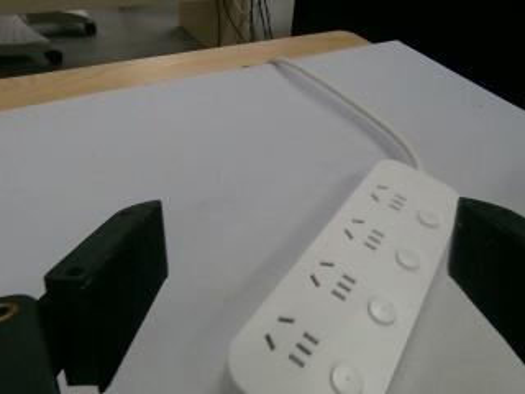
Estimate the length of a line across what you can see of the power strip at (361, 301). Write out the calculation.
Physical size ≈ 6.5 cm
Opposite edges: (304, 255), (407, 339)
Size in pixels = sqrt((407 - 304)^2 + (339 - 255)^2) = 133 px
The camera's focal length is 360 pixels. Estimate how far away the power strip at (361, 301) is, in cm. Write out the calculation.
Depth = focal length * physical size / size in pixels = 360 * 6.5 / 133 = 17.6 cm
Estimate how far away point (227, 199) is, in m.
0.262
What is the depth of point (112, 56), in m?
1.565
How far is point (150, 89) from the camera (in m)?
0.352
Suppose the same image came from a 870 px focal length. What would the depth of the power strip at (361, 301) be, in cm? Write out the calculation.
Depth = focal length * physical size / size in pixels = 870 * 6.5 / 133 = 42.5 cm
